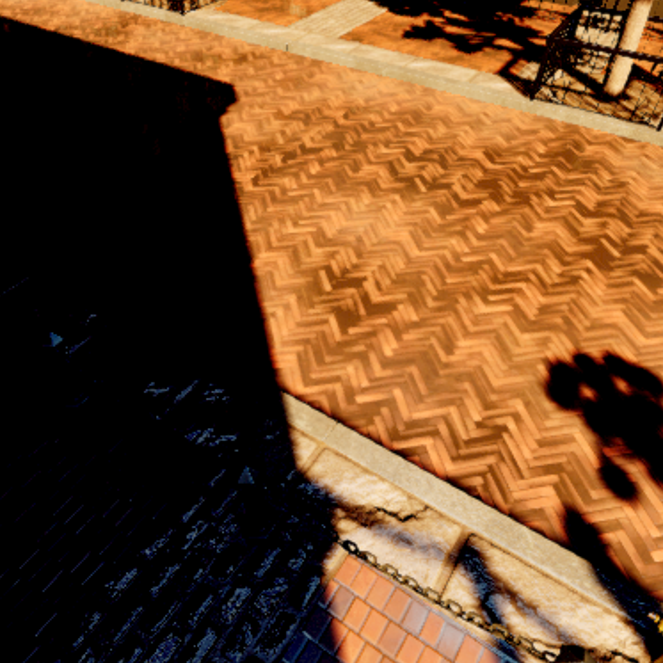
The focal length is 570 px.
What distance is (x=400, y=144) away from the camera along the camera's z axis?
873 cm

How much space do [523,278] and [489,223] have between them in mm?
1086

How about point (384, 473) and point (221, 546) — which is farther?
point (384, 473)

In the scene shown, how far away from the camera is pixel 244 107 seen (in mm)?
9462

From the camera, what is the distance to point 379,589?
4027mm

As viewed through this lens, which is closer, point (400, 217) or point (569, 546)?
point (569, 546)

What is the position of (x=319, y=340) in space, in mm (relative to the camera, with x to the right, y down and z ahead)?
(-144, 74, 5779)

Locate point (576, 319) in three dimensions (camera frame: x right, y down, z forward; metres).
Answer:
(2.56, -0.15, 6.20)

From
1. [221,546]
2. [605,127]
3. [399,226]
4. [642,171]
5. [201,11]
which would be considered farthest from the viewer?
[201,11]

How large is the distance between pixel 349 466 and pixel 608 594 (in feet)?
6.36

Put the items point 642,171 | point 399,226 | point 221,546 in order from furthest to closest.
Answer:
1. point 642,171
2. point 399,226
3. point 221,546

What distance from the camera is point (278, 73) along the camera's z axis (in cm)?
1053

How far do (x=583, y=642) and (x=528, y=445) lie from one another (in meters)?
1.57

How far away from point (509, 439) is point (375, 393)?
3.95 feet

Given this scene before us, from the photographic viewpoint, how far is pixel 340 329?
5900 millimetres

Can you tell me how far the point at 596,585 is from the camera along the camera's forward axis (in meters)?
4.12

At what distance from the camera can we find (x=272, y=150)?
27.8 feet

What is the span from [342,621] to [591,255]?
5.18 meters

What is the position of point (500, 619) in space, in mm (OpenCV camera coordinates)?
(1091, 1877, 3934)

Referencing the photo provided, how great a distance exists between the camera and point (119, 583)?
12.8 feet

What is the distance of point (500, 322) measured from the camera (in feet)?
20.0

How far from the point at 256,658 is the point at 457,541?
5.27 ft
